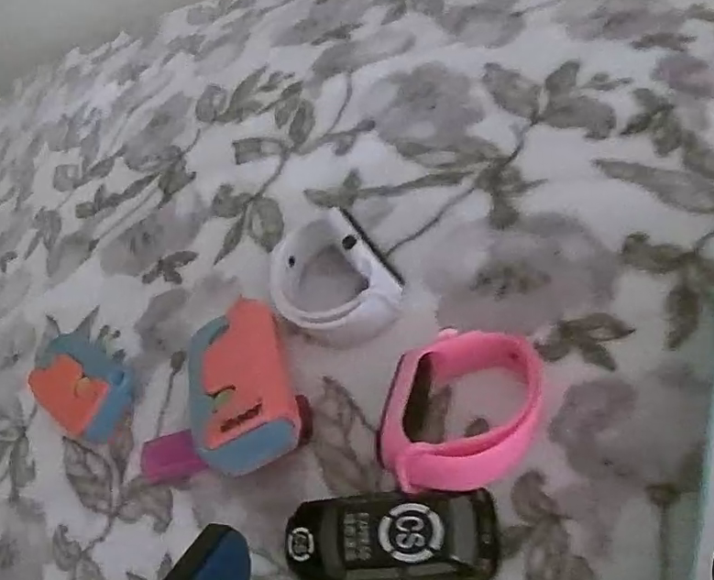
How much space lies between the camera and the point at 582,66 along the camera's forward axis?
0.861ft

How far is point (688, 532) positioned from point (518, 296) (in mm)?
106

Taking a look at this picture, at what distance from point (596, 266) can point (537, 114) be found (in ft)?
0.30

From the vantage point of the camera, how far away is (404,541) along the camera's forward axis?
0.15 metres

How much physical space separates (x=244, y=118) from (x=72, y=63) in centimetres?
40.4

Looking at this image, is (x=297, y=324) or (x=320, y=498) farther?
(x=297, y=324)

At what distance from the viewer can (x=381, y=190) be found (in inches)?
10.21

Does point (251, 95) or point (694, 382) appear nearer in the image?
point (694, 382)

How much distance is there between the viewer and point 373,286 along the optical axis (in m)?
0.21

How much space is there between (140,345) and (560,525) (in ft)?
0.69

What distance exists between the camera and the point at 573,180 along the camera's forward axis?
0.734 feet

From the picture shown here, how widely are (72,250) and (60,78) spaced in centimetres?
35.8

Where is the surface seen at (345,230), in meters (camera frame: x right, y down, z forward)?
(-0.005, -0.022, 0.214)

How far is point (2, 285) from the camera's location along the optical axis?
37.1 cm

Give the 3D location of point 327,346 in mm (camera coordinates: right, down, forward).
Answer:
(-12, 22, 226)

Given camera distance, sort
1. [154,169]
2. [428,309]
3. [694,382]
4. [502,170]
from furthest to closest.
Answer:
[154,169] → [502,170] → [428,309] → [694,382]

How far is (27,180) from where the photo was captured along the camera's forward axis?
448 mm

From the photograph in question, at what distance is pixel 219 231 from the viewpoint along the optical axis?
289 mm

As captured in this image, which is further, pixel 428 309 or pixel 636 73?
pixel 636 73

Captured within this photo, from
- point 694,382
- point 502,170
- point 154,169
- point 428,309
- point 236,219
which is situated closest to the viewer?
point 694,382

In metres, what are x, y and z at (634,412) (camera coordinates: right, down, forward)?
(0.091, 0.040, 0.167)

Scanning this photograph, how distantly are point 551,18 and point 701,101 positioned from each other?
0.11 metres

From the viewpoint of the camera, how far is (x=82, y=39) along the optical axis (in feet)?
2.02
